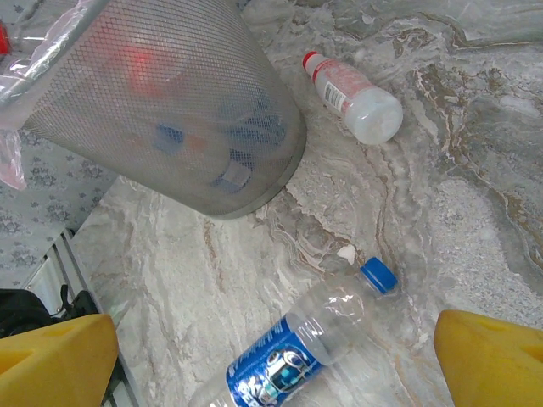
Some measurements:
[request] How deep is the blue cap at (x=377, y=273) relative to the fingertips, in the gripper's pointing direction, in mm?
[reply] 158 mm
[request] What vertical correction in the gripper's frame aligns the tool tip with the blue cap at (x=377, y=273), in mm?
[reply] down by 101 mm
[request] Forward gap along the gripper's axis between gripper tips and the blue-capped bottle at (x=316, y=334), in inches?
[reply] 5.6 in
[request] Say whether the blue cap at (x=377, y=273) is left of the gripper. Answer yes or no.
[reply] no
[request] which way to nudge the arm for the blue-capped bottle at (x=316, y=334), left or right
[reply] right
